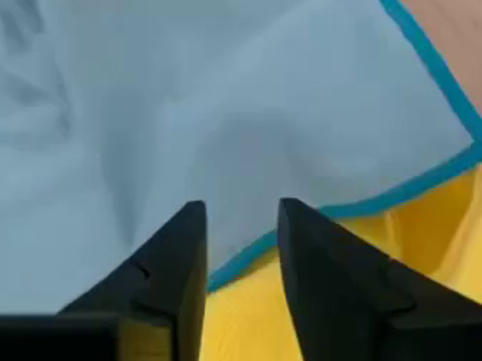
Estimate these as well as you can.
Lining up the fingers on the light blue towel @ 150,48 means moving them 3 cm left and 1 cm up.
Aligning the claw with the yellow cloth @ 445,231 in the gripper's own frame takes 9 cm right and 4 cm down.
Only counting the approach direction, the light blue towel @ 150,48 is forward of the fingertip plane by 14 cm.
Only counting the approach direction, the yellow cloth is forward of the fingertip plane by 6 cm.
